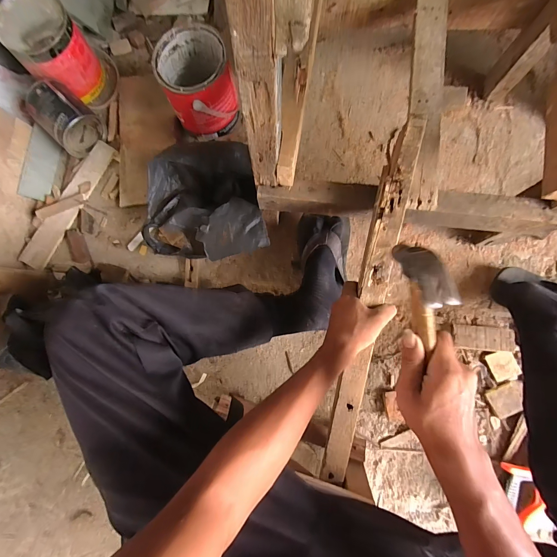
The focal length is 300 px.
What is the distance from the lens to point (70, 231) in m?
0.70

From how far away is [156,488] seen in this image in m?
0.32

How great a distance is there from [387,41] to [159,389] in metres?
0.91

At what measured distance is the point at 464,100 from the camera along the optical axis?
0.72m

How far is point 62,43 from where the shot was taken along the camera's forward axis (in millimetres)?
626

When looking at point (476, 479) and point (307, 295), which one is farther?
point (307, 295)

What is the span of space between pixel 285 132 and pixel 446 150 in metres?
0.46

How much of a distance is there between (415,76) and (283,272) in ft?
1.38

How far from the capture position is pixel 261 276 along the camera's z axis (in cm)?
68.8

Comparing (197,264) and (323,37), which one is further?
(323,37)

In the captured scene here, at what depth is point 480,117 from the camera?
72.2 centimetres

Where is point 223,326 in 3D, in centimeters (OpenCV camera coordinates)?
(-9.1, 7.8, 46.9)

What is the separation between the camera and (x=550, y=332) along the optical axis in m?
0.55

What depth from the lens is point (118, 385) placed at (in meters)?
0.36

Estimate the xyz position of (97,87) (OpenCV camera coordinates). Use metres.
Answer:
(-0.470, -0.490, 0.751)

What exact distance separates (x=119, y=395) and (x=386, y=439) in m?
0.56

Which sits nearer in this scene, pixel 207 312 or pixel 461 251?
pixel 207 312

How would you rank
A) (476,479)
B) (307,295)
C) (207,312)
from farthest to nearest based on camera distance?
(307,295), (207,312), (476,479)

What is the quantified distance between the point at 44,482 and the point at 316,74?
1.18 m

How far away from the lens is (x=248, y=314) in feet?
1.63

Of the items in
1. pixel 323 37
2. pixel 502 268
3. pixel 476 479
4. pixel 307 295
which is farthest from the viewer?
pixel 323 37

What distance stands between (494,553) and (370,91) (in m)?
0.85

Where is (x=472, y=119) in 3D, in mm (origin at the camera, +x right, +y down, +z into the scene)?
(436, -360, 723)
